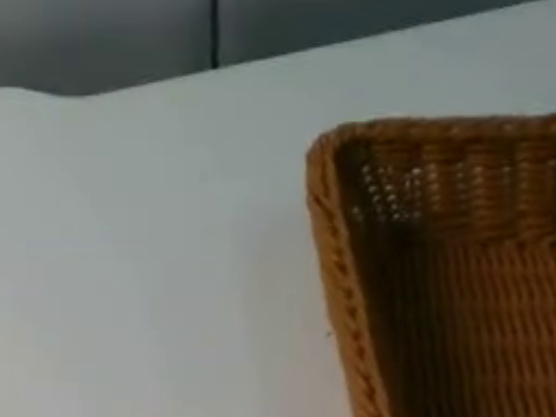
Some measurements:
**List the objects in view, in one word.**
Basket

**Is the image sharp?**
No, it's somewhat blurry.

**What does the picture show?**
An empty-looking brown woven basket sits partly in view on a white surface, with a grey area split by a dark line behind it.

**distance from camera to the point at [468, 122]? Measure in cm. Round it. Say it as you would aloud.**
sixty-seven centimetres

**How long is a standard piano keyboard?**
A full 88-key piano keyboard is about 1.2 metres long.

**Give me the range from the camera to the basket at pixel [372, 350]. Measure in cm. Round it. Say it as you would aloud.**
fifty-five centimetres

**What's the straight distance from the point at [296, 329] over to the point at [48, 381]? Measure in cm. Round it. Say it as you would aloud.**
twelve centimetres

